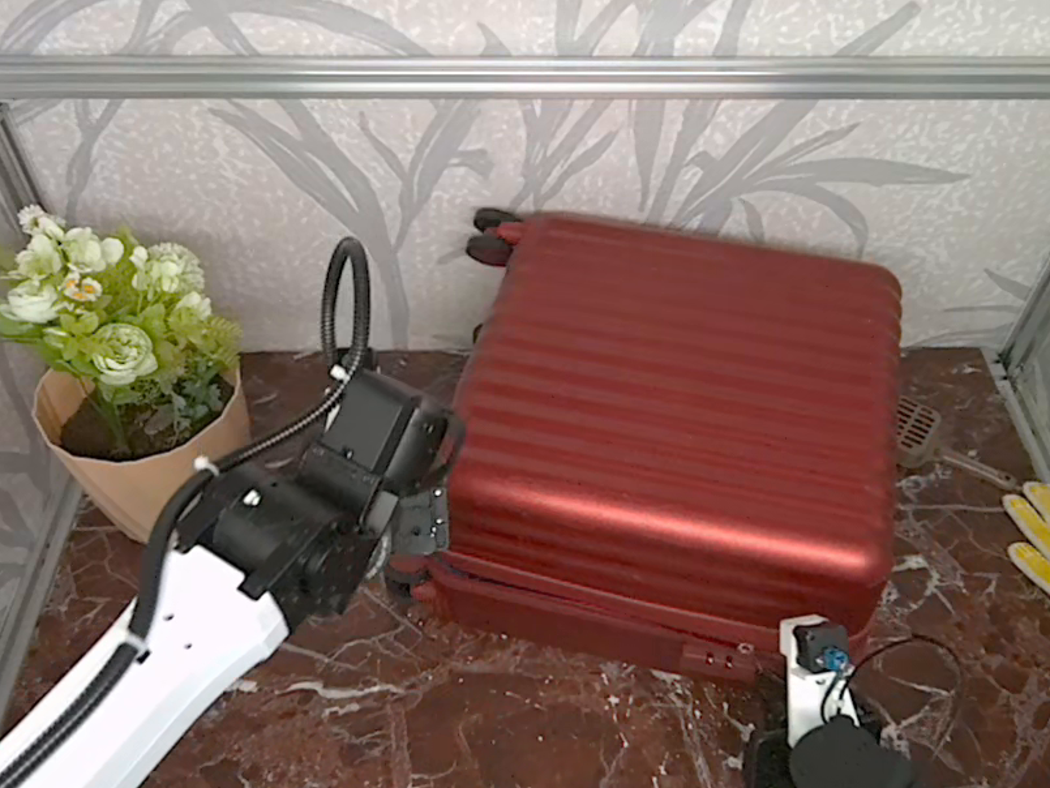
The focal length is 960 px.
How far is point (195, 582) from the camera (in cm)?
47.7
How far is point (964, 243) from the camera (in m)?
1.152
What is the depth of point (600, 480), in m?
0.830
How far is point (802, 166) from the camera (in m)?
1.073
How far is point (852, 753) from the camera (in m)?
0.602
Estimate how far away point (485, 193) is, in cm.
109.7
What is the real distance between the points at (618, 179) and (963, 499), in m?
0.535
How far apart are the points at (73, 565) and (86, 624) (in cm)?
8.1
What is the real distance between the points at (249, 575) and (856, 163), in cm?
86.5
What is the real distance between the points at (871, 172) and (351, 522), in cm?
82.2
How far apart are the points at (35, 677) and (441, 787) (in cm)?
42.4
